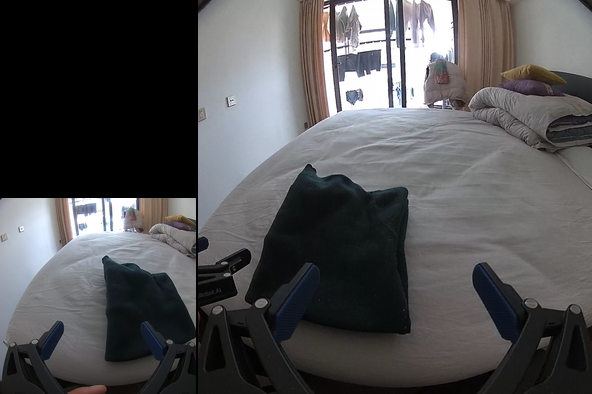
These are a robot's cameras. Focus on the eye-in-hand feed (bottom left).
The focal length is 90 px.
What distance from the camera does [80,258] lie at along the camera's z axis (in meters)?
0.456

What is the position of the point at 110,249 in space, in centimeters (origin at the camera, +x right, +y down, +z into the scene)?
(8.0, -30.4, 55.2)

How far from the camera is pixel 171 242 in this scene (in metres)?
0.806

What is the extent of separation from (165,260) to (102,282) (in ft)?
1.718

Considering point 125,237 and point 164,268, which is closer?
point 164,268

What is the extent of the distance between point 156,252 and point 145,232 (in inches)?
59.36

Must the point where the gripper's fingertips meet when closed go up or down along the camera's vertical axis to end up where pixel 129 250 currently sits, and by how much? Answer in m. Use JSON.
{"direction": "up", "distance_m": 0.349}

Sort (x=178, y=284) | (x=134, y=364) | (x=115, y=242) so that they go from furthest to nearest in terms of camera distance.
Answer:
1. (x=115, y=242)
2. (x=178, y=284)
3. (x=134, y=364)

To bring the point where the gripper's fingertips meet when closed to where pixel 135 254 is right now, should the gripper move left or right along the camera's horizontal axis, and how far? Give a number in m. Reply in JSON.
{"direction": "right", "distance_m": 0.221}

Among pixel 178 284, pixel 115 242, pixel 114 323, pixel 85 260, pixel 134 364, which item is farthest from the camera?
pixel 115 242

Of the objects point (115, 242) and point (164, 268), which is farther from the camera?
point (115, 242)

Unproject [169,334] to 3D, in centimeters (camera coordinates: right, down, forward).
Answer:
(16.9, 9.4, 16.0)

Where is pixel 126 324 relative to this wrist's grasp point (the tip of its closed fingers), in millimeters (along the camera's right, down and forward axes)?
(57, 30, 66)

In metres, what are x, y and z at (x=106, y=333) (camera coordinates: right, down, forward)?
(0.019, 0.081, 0.191)

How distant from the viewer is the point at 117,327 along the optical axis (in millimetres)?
193

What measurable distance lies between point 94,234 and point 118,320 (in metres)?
1.183

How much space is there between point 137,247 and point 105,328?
68.1 cm

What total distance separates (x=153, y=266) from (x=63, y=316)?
457 millimetres

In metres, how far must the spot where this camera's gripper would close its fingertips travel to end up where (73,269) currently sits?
0.319

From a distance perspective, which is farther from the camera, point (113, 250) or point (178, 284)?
point (113, 250)

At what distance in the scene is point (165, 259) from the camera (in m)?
0.495

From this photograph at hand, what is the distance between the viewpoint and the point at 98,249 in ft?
1.822

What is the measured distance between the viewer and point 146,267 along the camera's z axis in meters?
0.392

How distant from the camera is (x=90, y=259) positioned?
0.445m

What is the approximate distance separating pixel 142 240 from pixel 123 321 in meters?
1.053

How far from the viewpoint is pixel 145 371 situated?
120 millimetres

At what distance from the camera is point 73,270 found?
0.381 m
